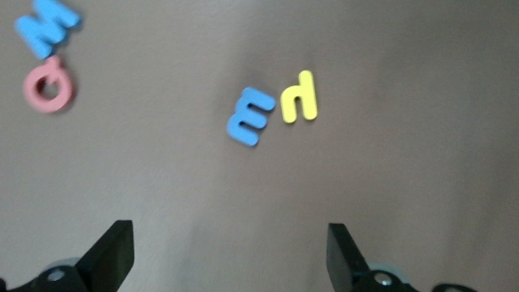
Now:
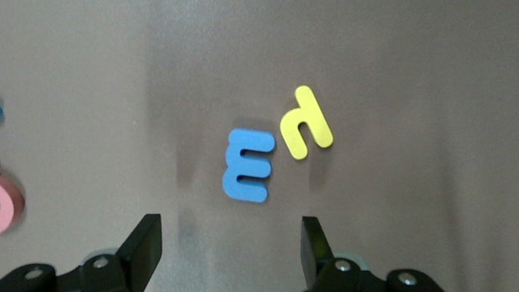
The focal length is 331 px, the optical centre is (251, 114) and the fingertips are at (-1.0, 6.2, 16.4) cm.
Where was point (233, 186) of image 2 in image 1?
[235, 128]
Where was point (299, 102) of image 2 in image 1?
[300, 81]
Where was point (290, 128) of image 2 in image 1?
[288, 98]
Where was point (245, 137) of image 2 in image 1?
[255, 95]
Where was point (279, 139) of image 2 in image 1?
[278, 104]
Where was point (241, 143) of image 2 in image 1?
[250, 99]
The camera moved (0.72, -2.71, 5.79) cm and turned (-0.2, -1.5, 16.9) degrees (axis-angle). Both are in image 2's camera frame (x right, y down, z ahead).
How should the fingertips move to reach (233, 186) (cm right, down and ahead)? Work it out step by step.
Match in image 1: (235, 128)
Lens distortion: small
Corrected for the turn = (235, 128) rotated by (0.2, 1.5, -16.9) degrees = (248, 130)
Parallax in y = 130 - 186 = -56 px
Pixels from centre = 130 - 114 = 16 px
Depth = (focal length * move down - pixels from centre * move ahead) / parallax = (331 * (-2.71) - 16 * 5.79) / (-56) = (-897.01 - 92.64) / (-56) = -989.65 / (-56) = 17.7 cm
Right of the camera = (x - centre x) * depth / focal length = (233 - 251) * 17.7 / 331 = -1.0 cm
Down from the camera = (y - centre y) * depth / focal length = (186 - 114) * 17.7 / 331 = 3.9 cm
From the fingertips = (right, down, depth) - fingertips = (-1.0, 3.9, 17.7) - (-1.0, 6.2, 16.4) = (0.0, -2.3, 1.3) cm
Between the fingers? no
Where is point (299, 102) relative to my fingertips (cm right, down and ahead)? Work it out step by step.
Match in image 1: (300, 81)
Lens distortion: small
Corrected for the turn = (300, 81) rotated by (0.2, 1.5, -16.9) degrees = (297, 66)
Parallax in y = 66 - 102 = -36 px
Pixels from centre = 66 - 114 = -48 px
Depth = (focal length * move down - pixels from centre * move ahead) / parallax = (331 * (-2.71) - (-48) * 5.79) / (-36) = (-897.01 - (-277.92)) / (-36) = -619.09 / (-36) = 17.2 cm
Right of the camera = (x - centre x) * depth / focal length = (299 - 251) * 17.2 / 331 = 2.5 cm
Down from the camera = (y - centre y) * depth / focal length = (102 - 114) * 17.2 / 331 = -0.6 cm
From the fingertips = (right, down, depth) - fingertips = (2.5, -0.6, 17.2) - (-1.0, 6.2, 16.4) = (3.5, -6.8, 0.8) cm
Between the fingers? no
